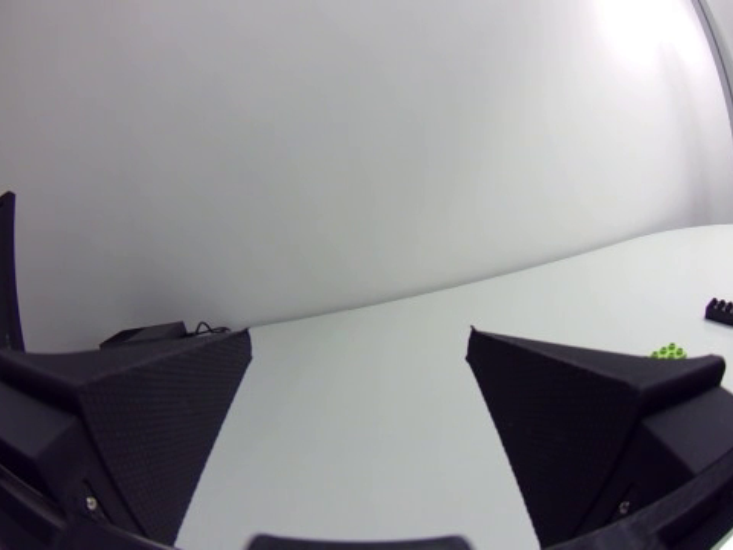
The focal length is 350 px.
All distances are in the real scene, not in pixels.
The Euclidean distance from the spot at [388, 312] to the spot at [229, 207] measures four hundred thirty-four millimetres.
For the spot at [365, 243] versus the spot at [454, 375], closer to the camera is the spot at [454, 375].
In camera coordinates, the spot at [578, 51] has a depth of six hundred forty-three millimetres.
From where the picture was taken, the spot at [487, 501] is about two hundred twenty-eight millimetres away.
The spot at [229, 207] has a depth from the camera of seven hundred fifty-one millimetres.
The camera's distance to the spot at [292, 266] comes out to seven hundred ninety-two millimetres.
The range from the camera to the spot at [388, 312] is seven hundred thirty-three millimetres.
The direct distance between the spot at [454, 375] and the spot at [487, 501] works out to two hundred seventeen millimetres.
